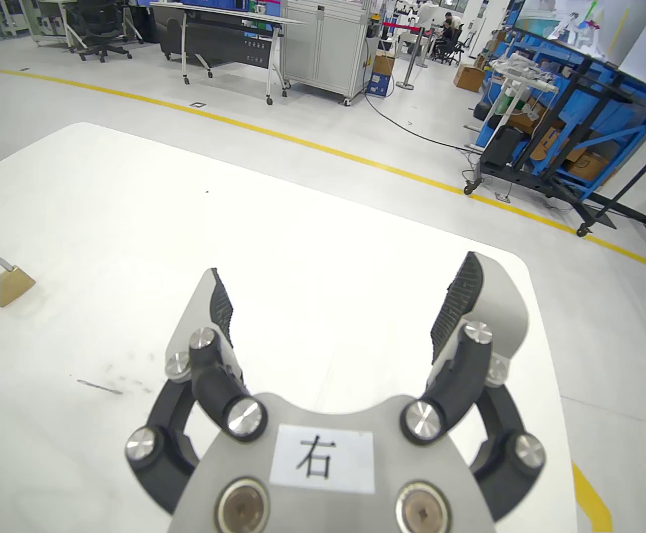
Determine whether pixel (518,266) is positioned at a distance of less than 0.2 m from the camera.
No.
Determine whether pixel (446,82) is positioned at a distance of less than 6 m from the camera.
Yes.
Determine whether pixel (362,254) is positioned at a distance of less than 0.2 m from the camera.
No.
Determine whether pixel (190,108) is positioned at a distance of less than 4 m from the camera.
Yes.
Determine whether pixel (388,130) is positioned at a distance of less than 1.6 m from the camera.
No.
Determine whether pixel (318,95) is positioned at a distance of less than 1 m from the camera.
No.
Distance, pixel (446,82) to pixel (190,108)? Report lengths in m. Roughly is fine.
4.6
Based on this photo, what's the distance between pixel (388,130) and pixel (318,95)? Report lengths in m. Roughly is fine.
1.1
